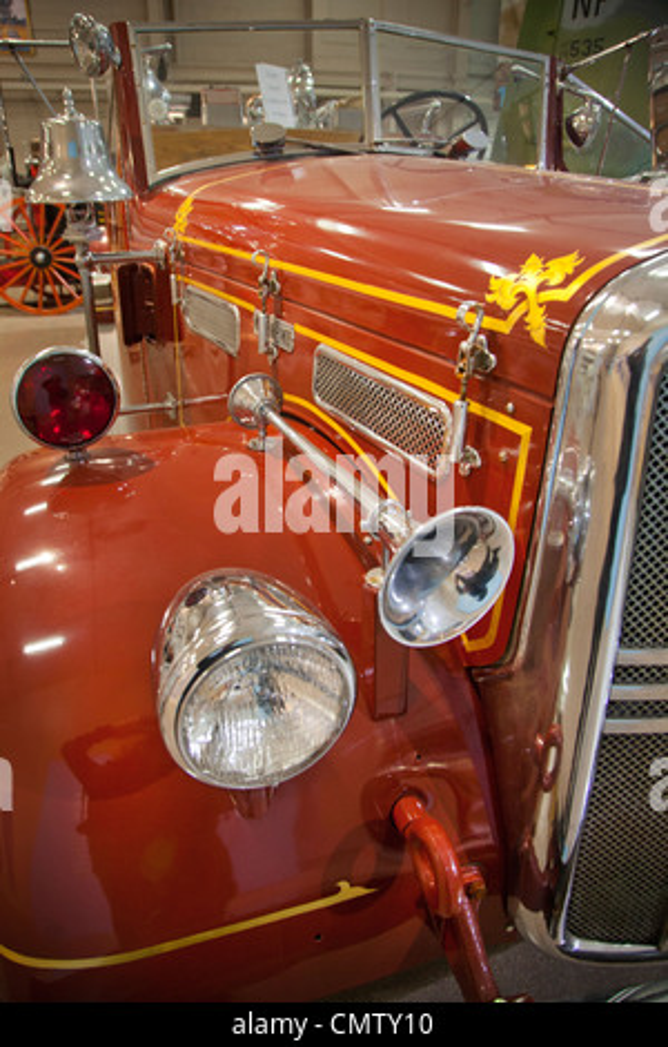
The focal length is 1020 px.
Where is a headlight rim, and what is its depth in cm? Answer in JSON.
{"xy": [228, 651], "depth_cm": 111.4}
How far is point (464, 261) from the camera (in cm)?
143.6
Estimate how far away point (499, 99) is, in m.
2.967
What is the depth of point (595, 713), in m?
1.286
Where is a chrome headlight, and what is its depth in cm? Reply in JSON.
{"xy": [250, 682], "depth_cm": 116.3}
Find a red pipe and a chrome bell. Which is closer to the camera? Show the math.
Red pipe: pixel (448, 898), depth ~ 127.1 cm
Chrome bell: pixel (74, 161), depth ~ 243.9 cm
Compare the depths: 127.1 < 243.9
Closer to the camera: red pipe
